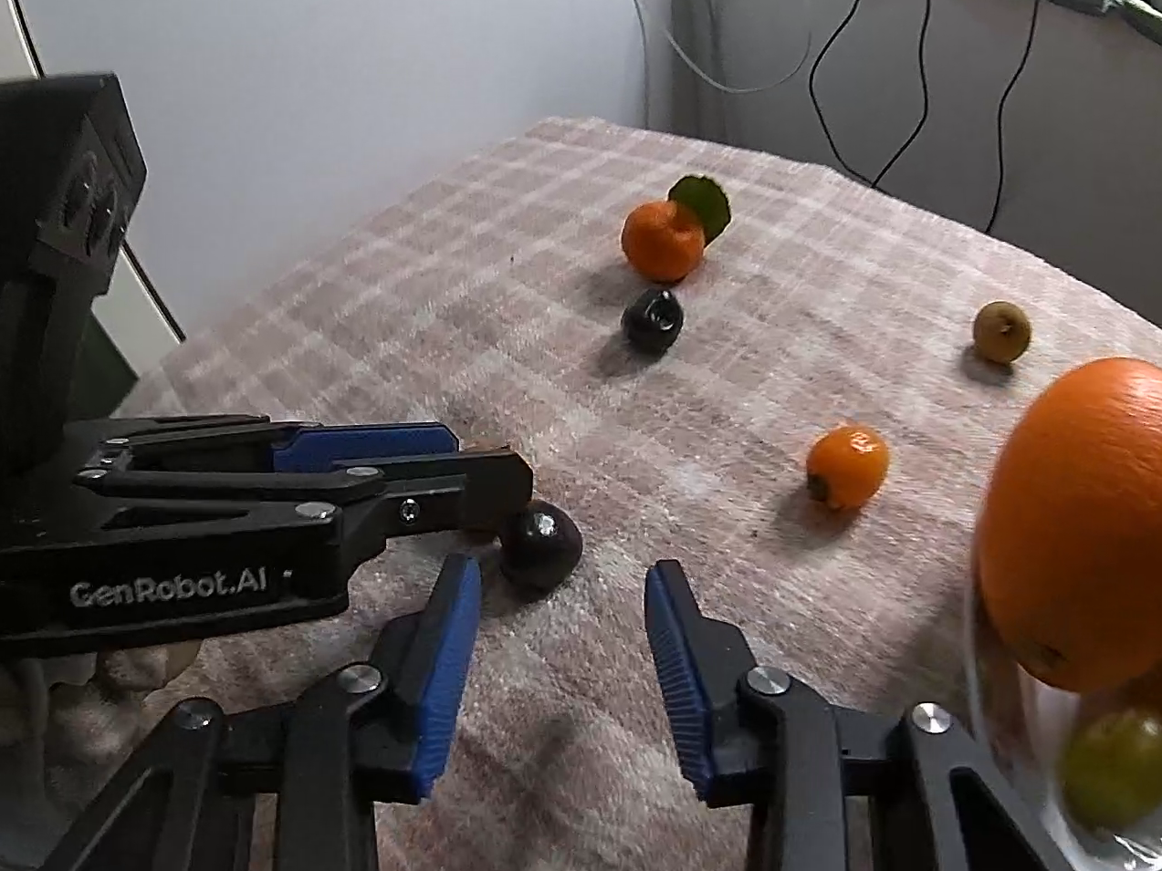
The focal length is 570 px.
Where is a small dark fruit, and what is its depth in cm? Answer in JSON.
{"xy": [539, 545], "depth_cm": 15.0}
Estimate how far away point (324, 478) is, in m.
0.110
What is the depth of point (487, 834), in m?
0.111
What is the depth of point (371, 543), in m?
0.109
